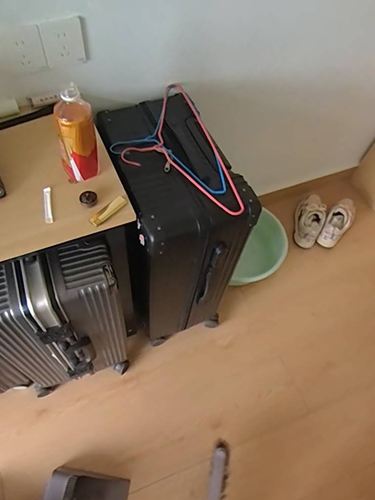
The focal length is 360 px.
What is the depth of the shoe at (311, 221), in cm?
146.9
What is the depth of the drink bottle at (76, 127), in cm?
65.1
